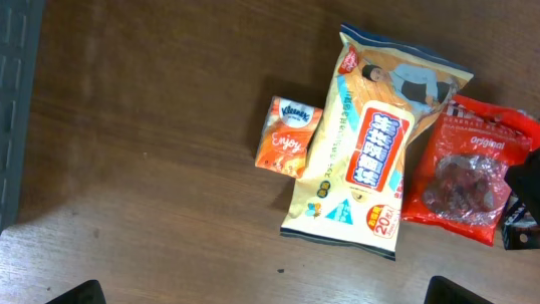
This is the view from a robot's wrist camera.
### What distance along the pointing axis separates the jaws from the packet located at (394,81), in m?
0.263 metres

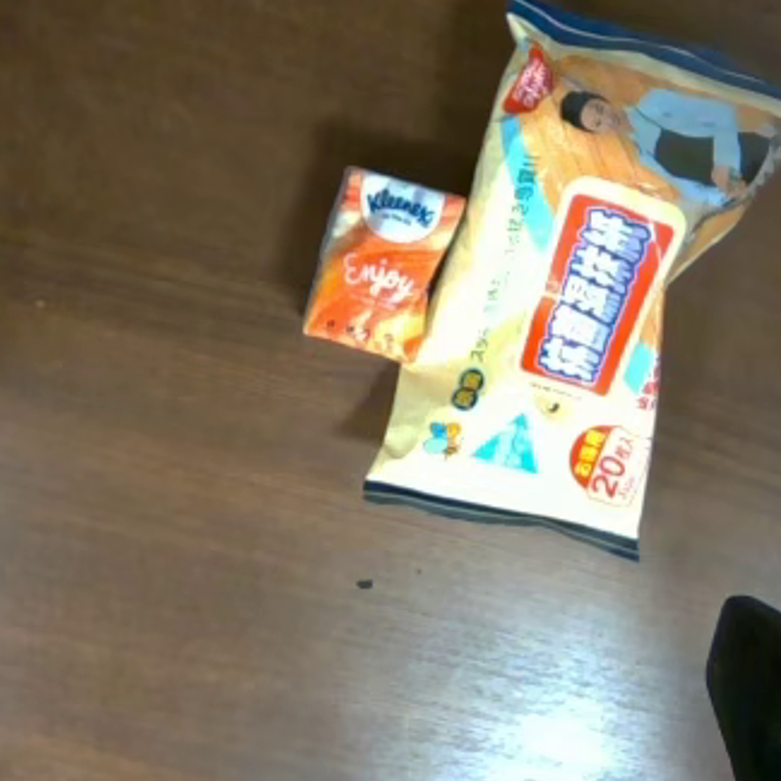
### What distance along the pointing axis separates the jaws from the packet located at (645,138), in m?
0.265 metres

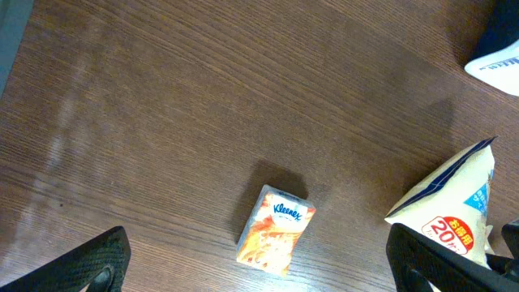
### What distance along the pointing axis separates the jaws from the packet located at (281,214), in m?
0.116 metres

